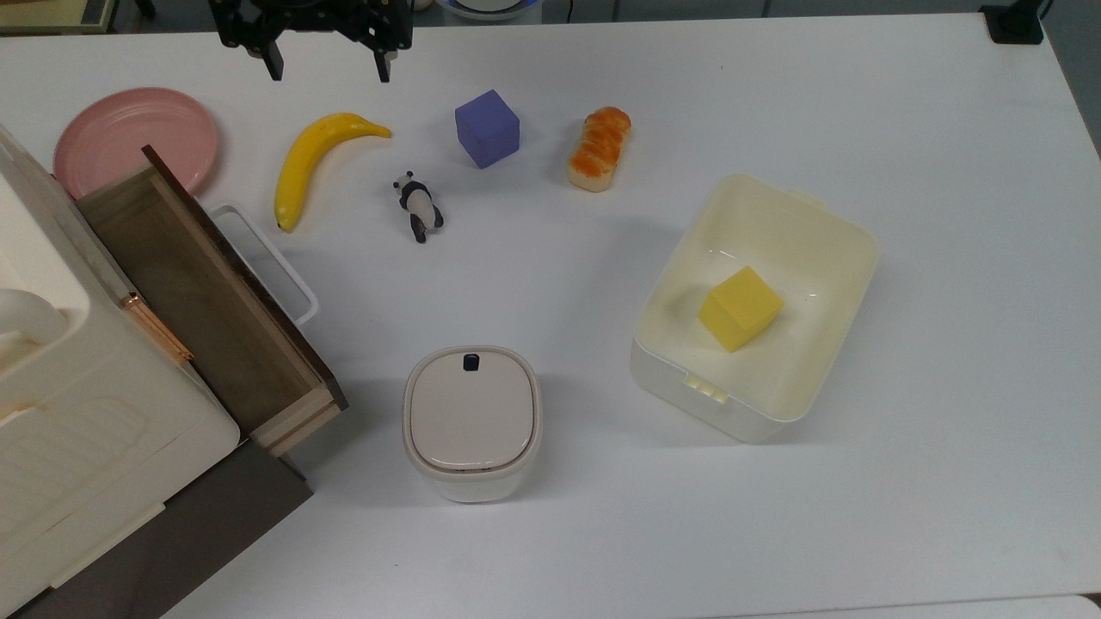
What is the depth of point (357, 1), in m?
0.58
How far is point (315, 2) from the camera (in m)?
0.55
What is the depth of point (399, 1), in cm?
60.4
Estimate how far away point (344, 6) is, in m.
0.59
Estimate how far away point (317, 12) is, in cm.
58.0
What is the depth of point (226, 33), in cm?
61.1
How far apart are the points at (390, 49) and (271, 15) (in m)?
0.10
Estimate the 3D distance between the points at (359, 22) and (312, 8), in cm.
3.9
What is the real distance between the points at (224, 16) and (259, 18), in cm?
3.4
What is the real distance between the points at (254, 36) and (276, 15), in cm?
4.5
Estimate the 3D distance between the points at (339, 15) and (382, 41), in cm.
4.2
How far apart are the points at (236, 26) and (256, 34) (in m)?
0.02
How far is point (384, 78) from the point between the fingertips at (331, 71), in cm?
4.9
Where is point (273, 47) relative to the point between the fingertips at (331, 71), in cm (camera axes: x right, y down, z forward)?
-4.3, -1.4, -2.0
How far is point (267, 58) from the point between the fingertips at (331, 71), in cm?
5.5
